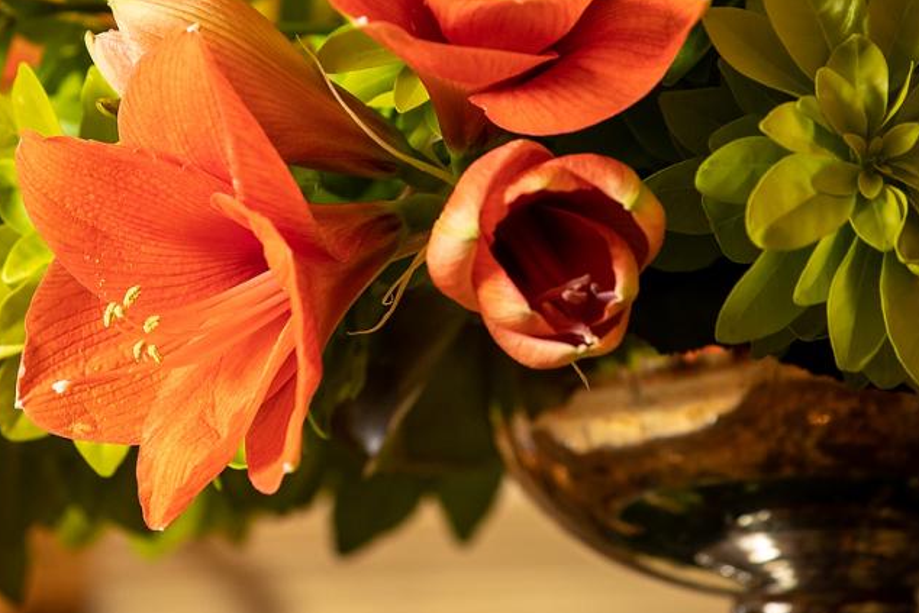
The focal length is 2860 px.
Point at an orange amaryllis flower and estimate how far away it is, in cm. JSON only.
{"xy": [187, 283], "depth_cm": 70.3}
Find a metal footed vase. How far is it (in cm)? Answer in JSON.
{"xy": [818, 525], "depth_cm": 82.8}
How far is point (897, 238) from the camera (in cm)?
68.8
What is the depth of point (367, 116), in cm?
70.6
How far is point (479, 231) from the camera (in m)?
0.655
